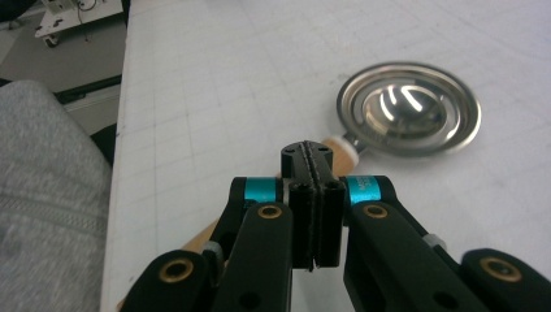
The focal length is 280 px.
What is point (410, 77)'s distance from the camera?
0.555 feet

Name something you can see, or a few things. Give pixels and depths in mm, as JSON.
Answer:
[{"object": "wooden-handled strainer", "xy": [408, 107], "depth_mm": 158}]

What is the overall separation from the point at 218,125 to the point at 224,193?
0.05 meters

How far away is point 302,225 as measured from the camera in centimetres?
7.5

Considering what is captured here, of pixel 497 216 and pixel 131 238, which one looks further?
pixel 131 238

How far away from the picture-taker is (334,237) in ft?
0.25

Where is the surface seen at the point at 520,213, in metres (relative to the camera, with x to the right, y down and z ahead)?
(0.106, 0.025, 0.121)

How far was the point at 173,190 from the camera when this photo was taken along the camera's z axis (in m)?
0.16

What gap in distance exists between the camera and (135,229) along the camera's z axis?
0.484 ft

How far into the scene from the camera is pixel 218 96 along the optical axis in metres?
0.20

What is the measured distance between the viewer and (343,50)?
0.21m

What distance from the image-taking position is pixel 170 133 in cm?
18.9

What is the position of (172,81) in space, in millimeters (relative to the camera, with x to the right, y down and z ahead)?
(-83, -60, 226)

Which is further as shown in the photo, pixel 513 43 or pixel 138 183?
pixel 513 43

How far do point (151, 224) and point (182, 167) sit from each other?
0.122 ft

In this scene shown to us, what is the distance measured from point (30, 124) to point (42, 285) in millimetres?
151

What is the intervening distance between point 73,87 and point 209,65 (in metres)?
1.63

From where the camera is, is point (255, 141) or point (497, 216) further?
point (255, 141)
